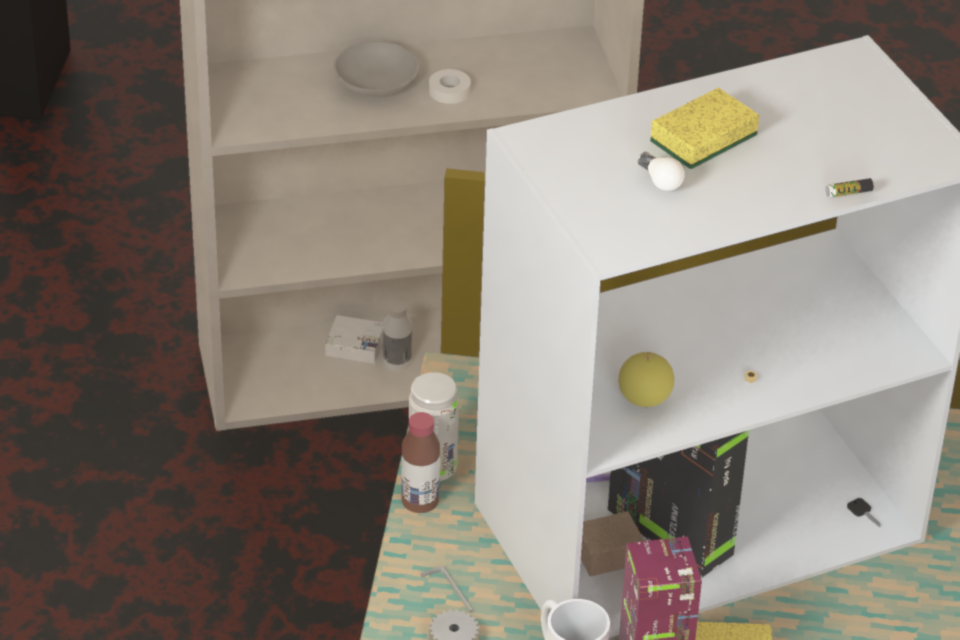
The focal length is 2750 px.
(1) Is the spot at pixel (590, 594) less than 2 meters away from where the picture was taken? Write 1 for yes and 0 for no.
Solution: 0
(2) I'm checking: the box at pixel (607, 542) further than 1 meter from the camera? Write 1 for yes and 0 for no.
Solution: 1
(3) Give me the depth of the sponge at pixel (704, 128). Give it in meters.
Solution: approximately 2.97 meters
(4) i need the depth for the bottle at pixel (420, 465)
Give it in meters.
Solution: approximately 3.31 meters
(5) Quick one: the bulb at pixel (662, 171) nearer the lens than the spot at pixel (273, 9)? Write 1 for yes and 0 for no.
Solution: 1
